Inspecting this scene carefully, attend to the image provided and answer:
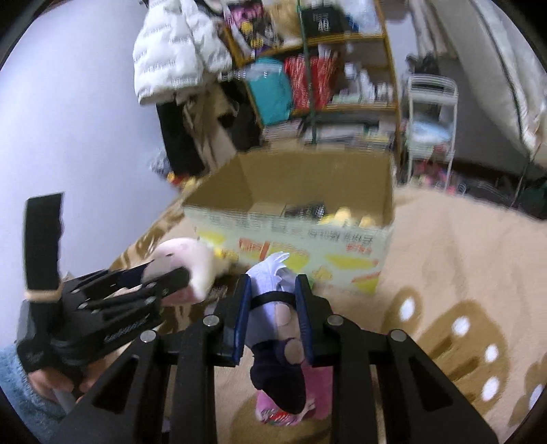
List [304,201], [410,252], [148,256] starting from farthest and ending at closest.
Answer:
[148,256]
[304,201]
[410,252]

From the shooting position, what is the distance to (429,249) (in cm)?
23.1

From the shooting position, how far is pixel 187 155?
39.99 inches

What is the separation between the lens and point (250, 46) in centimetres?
69.7

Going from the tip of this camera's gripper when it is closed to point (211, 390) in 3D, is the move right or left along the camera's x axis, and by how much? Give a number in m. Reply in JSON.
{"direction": "left", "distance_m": 0.019}

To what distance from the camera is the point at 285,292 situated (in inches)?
4.28

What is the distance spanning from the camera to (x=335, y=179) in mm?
294

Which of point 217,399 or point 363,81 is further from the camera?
point 363,81

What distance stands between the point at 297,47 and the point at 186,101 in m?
0.590

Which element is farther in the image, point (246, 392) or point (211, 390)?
point (246, 392)

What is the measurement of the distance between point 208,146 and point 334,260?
107.7 cm

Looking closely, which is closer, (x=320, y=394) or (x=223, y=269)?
(x=320, y=394)

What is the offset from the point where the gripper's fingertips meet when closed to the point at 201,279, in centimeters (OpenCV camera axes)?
(-6.9, 1.4, 6.0)

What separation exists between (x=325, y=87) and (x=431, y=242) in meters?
0.818

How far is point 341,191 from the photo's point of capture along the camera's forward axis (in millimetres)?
302

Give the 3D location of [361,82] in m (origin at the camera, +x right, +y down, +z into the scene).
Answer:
(0.400, -0.655, 0.730)

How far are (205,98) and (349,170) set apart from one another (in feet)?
3.227

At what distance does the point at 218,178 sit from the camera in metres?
0.313

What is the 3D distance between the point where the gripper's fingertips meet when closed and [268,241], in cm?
9.4

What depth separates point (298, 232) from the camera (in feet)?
0.621

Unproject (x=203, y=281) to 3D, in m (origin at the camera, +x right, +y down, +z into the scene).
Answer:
(-0.066, 0.052, 0.191)

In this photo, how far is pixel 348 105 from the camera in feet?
2.510

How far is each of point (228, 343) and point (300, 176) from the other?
282 mm

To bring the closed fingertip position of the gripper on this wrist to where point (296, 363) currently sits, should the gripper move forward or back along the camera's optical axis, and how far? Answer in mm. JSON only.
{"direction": "back", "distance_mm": 46}

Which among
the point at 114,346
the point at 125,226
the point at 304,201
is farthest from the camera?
the point at 125,226

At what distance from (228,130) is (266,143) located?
9.23 inches

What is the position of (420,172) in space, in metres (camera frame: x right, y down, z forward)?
(0.709, -0.258, 0.807)
